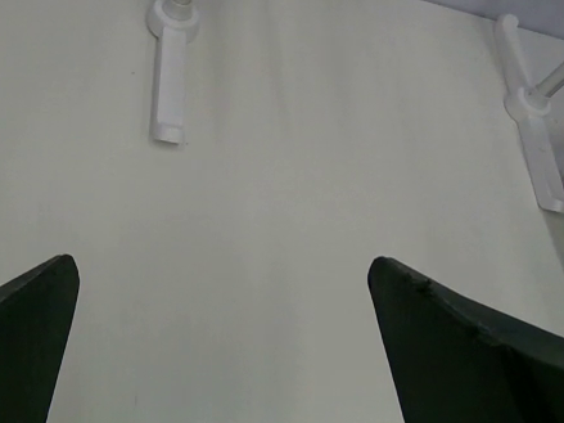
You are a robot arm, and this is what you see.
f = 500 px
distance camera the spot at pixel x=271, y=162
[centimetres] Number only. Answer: 56.2
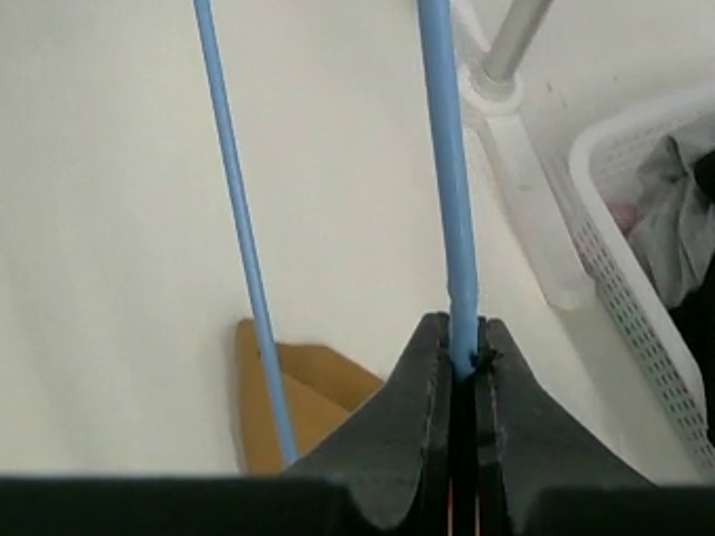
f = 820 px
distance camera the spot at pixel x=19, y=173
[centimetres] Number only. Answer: 56.1
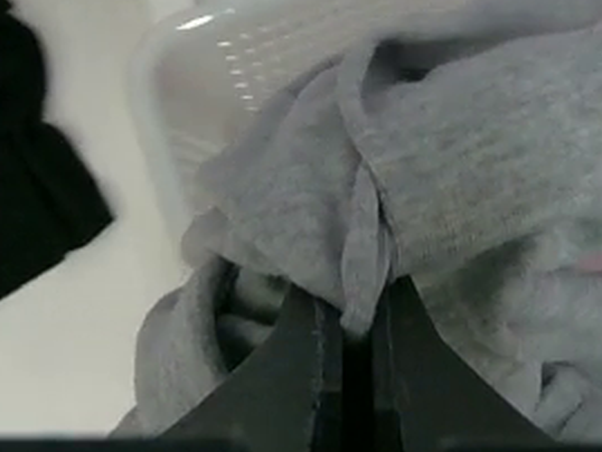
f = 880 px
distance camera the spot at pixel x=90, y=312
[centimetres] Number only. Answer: 53.6
